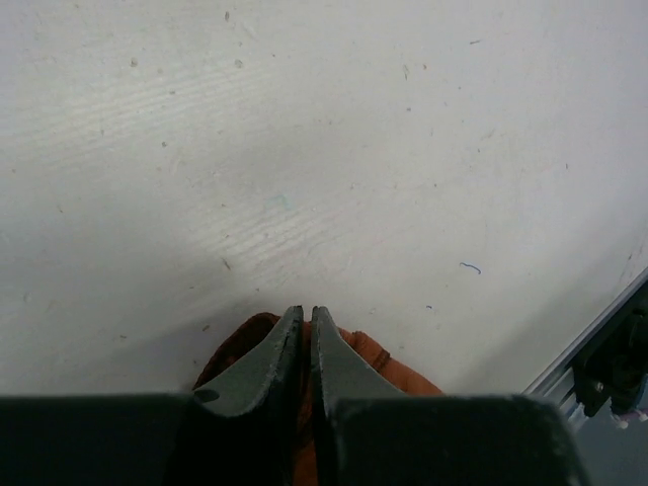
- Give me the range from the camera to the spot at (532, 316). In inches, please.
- About 12.7 in from the camera.
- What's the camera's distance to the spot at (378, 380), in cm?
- Its depth is about 8.1 cm.
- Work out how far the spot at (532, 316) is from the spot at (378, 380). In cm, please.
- Approximately 28.9 cm.
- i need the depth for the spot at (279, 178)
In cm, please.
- It's roughly 18.7 cm from the lens.
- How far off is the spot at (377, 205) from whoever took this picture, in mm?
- Depth: 220 mm.
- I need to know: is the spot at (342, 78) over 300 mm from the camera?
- No.
